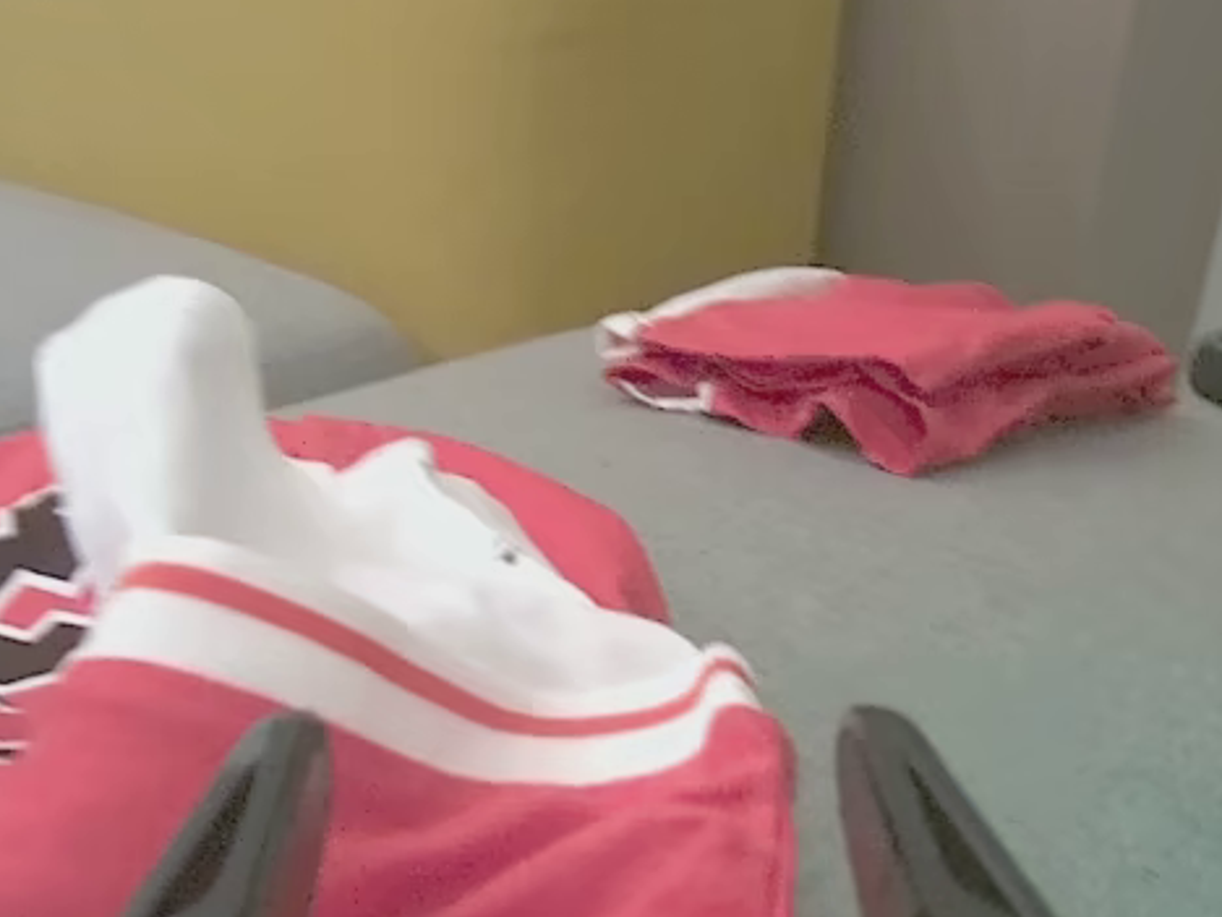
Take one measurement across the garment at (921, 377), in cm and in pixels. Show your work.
True span ≈ 22.6 cm
Opposite edges: (596, 343), (1165, 403)
Apparent span = √((1165 - 596)² + (403 - 343)²) = 572 px
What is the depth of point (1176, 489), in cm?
43.1
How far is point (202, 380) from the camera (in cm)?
19.6
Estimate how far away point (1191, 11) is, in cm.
81.3
